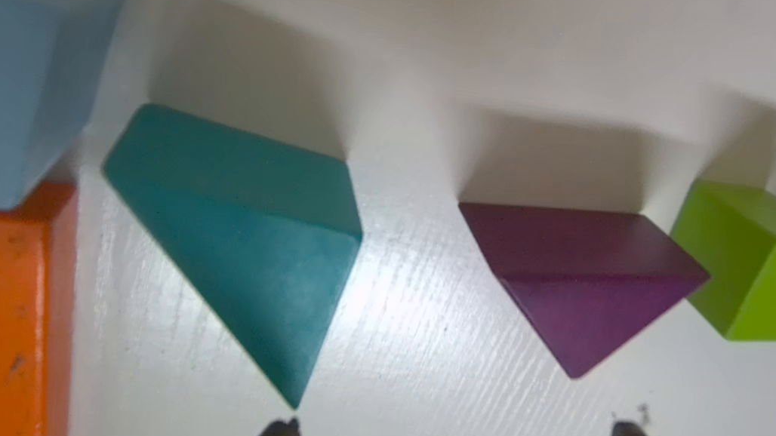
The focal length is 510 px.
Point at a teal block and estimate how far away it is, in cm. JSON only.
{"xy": [241, 203], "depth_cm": 8.4}
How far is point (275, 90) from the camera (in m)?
0.104
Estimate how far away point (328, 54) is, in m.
0.104
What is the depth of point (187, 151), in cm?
9.0
